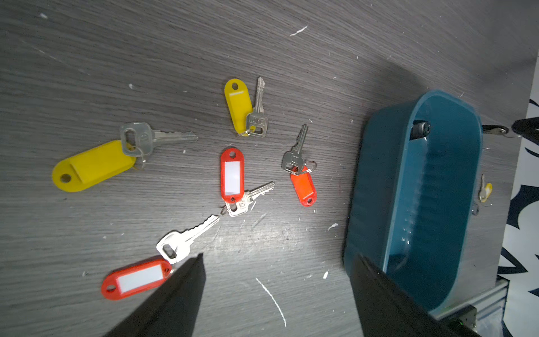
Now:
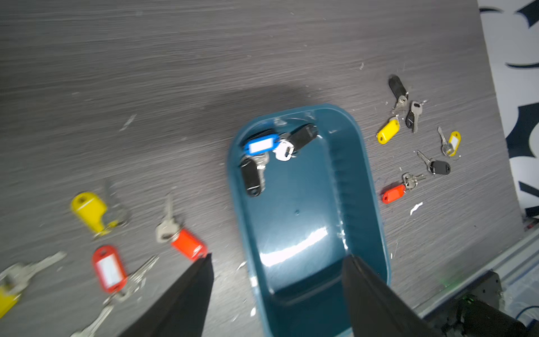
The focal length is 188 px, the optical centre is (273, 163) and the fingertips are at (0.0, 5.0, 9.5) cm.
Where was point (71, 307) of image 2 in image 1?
[183, 200]
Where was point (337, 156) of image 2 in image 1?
[433, 161]
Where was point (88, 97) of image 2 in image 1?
out of view
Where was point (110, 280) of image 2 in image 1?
[229, 188]
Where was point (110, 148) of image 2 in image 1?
[276, 47]
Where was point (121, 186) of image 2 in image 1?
[270, 93]
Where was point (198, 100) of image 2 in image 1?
[356, 47]
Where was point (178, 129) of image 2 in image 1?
[333, 65]
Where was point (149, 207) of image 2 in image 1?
[285, 130]
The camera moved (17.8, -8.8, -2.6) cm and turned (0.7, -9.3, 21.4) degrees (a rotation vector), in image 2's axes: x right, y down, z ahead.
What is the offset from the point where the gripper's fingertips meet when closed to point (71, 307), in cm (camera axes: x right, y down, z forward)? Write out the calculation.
In image 1: (183, 200)
Lens distortion: small
Without the rotation = (183, 200) rotated by (-0.7, 9.3, -21.4) degrees = (236, 224)
Disparity in x = 236 − 71 = 165 px
Pixels from centre = 236 − 273 = -37 px
Depth = (focal length × move right − pixels from centre × move ahead) / disparity = (188 × 17.8 − (-37) × (-2.6)) / 165 = (3346.4 − 96.2) / 165 = 3250.2 / 165 = 19.7 cm
Right of the camera ≈ -21.1 cm
Down from the camera ≈ 14.1 cm
Offset = (right, down, depth) − fingertips = (-21.1, 14.1, 19.7) − (0.0, 5.0, 9.5) = (-21.1, 9.1, 10.2) cm
Between the fingers? no
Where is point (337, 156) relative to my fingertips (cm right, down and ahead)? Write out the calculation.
In image 1: (433, 161)
Lens distortion: small
Without the rotation = (433, 161) rotated by (-0.7, 9.3, -21.4) degrees = (479, 89)
Disparity in x = 479 − 337 = 142 px
Pixels from centre = 479 − 273 = 206 px
Depth = (focal length × move right − pixels from centre × move ahead) / disparity = (188 × 17.8 − 206 × (-2.6)) / 142 = (3346.4 − (-535.6)) / 142 = 3882 / 142 = 27.3 cm
Right of the camera = (x − centre x) × depth / focal length = (337 − 273) × 27.3 / 188 = 9.3 cm
Down from the camera = (y − centre y) × depth / focal length = (156 − 163) × 27.3 / 188 = -1.0 cm
Offset = (right, down, depth) − fingertips = (9.3, -1.0, 27.3) − (0.0, 5.0, 9.5) = (9.3, -6.0, 17.8) cm
Between the fingers? no
